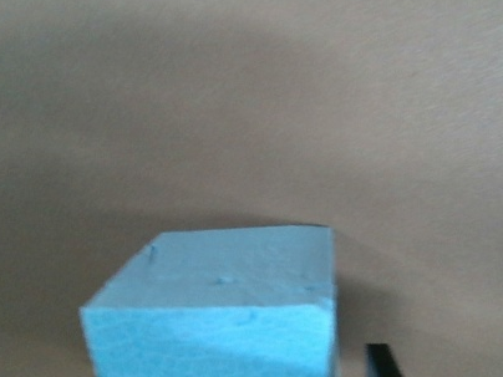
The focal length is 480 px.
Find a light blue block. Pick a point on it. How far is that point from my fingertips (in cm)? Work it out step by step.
Where the fingertips would meet: at (255, 365), depth ≈ 16.4 cm
Light blue block: at (216, 339), depth ≈ 11.2 cm
Forward = object depth − fingertip depth = 11.2 − 16.4 = -5.2 cm
Right of the fingertips ≈ -0.6 cm
Down from the fingertips ≈ -2.5 cm
Total distance = √(forward² + right² + down²) = √((-5.2)² + (-0.6)² + (-2.5)²) = 5.8 cm
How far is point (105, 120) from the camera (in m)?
0.17
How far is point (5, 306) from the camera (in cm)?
19.4
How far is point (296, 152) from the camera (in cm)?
17.4
